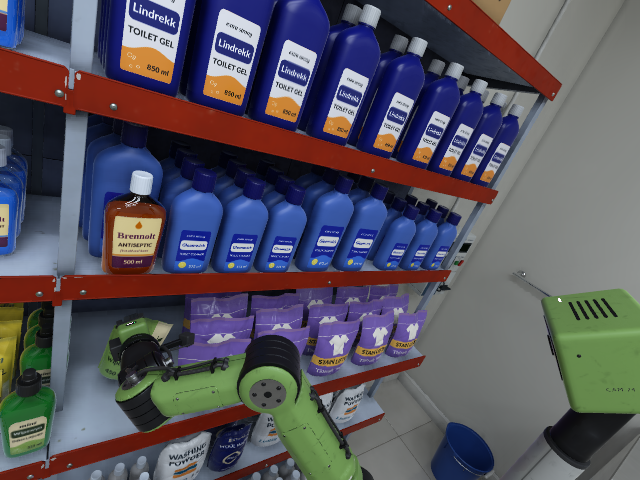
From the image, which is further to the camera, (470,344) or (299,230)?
(470,344)

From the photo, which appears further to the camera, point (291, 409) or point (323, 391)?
point (323, 391)

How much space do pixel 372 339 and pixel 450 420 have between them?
153.4cm

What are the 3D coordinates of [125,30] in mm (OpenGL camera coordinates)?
(-265, 285, -462)

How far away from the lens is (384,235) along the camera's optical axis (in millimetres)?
1091

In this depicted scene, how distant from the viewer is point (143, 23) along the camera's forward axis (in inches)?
18.35

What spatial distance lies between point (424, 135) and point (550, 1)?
1102 mm

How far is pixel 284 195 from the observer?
0.810 meters

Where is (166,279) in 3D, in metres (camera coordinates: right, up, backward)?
(-0.307, -0.079, -0.679)

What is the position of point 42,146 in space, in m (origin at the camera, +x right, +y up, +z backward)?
(-0.606, 0.204, -0.741)

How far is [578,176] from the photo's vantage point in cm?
175.1

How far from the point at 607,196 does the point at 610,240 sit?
8.47 inches

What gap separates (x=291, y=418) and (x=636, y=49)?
2210 millimetres

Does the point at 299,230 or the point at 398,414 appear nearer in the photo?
the point at 299,230

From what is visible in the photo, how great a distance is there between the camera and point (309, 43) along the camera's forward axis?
0.595m

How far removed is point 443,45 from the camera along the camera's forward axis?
1022 millimetres

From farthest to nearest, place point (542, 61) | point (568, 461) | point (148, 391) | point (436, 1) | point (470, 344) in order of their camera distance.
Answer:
point (470, 344)
point (542, 61)
point (436, 1)
point (148, 391)
point (568, 461)

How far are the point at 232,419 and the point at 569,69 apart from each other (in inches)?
84.20

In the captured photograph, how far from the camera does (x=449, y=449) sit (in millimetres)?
1862

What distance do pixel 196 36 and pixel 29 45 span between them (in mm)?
243

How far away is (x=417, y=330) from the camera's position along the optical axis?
1.314 meters

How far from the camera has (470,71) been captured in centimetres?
121.8

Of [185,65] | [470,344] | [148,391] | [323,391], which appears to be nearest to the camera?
[148,391]
